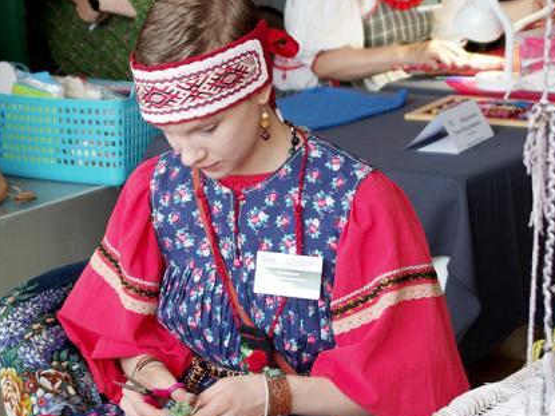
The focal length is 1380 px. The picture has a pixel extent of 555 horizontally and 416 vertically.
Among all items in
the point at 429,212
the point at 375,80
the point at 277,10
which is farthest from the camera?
the point at 277,10

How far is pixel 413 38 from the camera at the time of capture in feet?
13.1

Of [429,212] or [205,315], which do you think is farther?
[429,212]

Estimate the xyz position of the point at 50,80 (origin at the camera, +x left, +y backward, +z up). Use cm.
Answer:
(54, -328, 30)

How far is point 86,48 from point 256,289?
1.99 meters

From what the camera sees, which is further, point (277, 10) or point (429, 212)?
point (277, 10)

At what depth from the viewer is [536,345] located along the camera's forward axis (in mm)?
1719

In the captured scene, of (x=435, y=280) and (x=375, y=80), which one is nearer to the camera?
(x=435, y=280)

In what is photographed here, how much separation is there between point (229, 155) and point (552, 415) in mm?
622

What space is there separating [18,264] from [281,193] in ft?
3.92

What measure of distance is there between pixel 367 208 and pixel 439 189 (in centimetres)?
85

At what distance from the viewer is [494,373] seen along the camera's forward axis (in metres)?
3.81

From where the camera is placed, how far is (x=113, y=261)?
2083 millimetres

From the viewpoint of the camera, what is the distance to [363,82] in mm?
3794

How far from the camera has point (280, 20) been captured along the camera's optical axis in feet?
15.1

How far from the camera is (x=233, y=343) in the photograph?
199cm

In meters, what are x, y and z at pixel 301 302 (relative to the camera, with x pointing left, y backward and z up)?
(-0.03, -1.94, -0.13)

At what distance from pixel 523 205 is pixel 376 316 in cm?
115

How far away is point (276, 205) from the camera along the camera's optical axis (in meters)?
1.96

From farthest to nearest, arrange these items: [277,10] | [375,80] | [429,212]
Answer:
[277,10]
[375,80]
[429,212]

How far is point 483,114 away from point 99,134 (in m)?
0.89

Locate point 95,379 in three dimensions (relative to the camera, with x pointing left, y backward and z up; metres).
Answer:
(0.28, -2.11, -0.26)

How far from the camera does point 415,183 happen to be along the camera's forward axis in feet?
9.00
